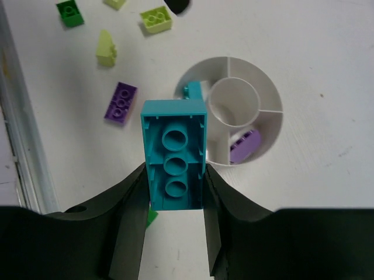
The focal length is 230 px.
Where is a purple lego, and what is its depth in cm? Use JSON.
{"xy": [245, 145], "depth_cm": 32.1}
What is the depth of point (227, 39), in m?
0.417
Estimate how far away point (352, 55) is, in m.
0.440
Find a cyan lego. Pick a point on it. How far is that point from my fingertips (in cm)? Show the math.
Where the fingertips would meet: at (177, 168), depth ≈ 14.9 cm
Cyan lego: at (174, 155), depth ≈ 12.0 cm
Ahead = object depth - fingertip depth = 12.0 - 14.9 = -2.9 cm
Right of the fingertips ≈ 0.0 cm
Down from the fingertips ≈ -1.0 cm
Straight-line distance = sqrt(ahead^2 + right^2 + down^2) = sqrt((-2.9)^2 + 0.0^2 + (-1.0)^2) = 3.1 cm
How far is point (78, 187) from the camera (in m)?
0.345
